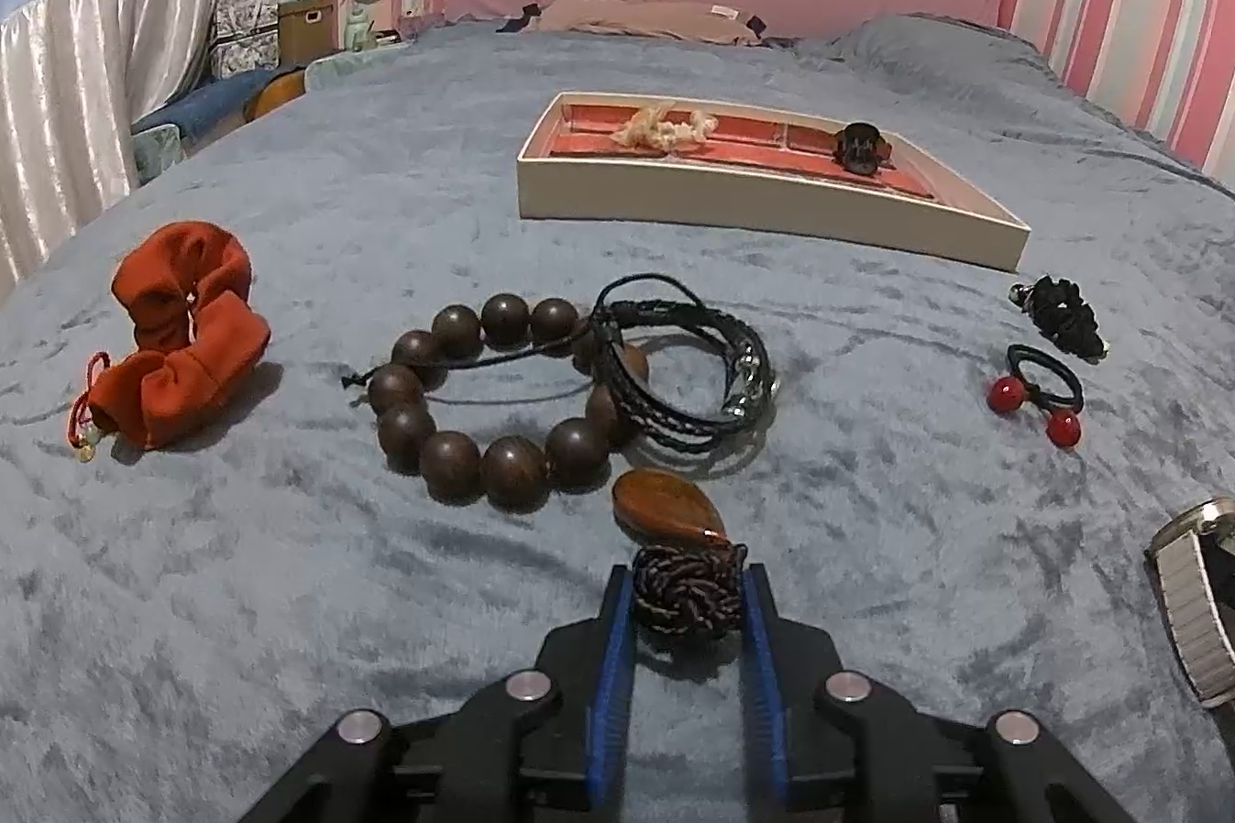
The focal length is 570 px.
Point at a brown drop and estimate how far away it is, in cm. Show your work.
Position in the image: (660, 507)
Opposite edges: (613, 502), (716, 508)
Size in the image = √((716 − 613)² + (508 − 502)²) = 103 px
Real size ≈ 2.8 cm
Depth = focal length × real size / size in the image = 570 × 2.8 / 103 = 15.5 cm
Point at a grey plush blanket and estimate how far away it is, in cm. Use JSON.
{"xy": [248, 609], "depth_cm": 11.4}
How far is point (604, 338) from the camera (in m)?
0.180
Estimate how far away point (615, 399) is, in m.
0.169
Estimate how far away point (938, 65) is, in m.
1.064
